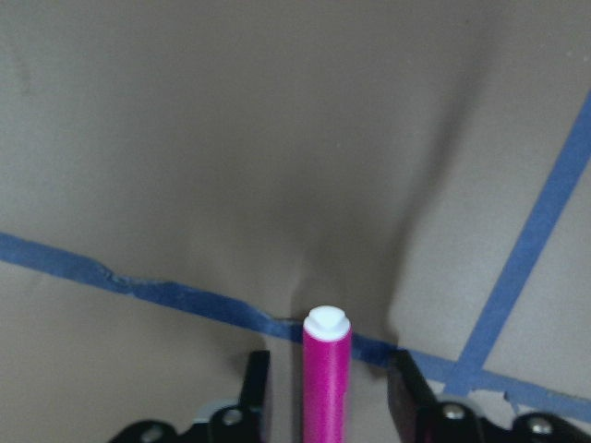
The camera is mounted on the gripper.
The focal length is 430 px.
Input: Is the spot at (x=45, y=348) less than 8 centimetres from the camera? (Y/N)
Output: N
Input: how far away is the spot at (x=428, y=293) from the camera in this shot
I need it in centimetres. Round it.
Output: 15 centimetres
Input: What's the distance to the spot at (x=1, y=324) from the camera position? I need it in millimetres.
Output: 151 millimetres
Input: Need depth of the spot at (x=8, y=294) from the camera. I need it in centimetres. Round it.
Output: 15 centimetres
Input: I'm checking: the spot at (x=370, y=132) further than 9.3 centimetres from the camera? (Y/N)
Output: Y
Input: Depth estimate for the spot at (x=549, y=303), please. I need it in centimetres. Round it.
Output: 15 centimetres
